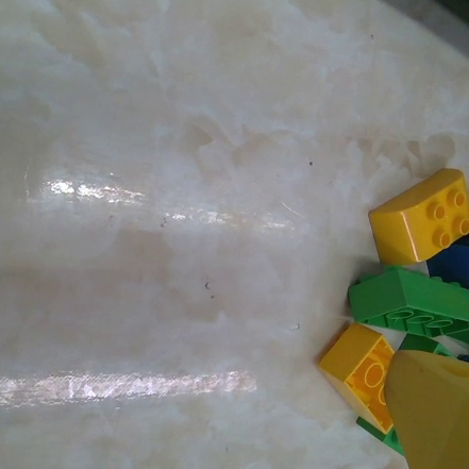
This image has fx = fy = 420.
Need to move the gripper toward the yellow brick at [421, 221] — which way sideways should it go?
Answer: right
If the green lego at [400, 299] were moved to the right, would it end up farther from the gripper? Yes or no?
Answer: Yes.
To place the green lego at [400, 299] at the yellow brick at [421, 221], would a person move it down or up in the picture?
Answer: up
